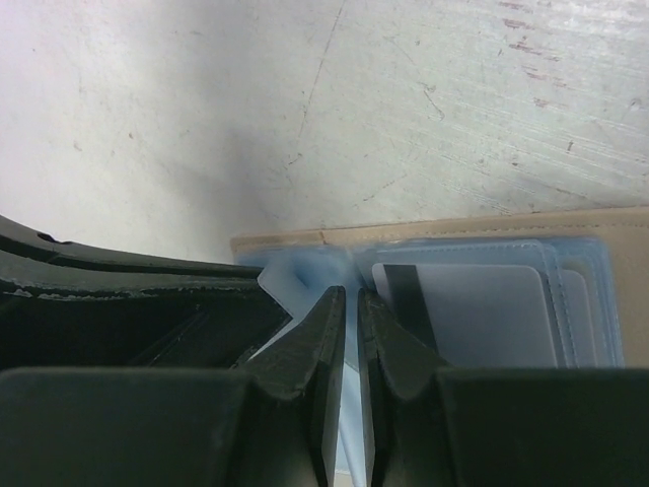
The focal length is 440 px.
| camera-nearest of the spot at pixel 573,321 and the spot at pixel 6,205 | The spot at pixel 573,321 |
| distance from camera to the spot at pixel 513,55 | 9 centimeters |
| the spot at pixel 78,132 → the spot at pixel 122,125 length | 6 centimeters |
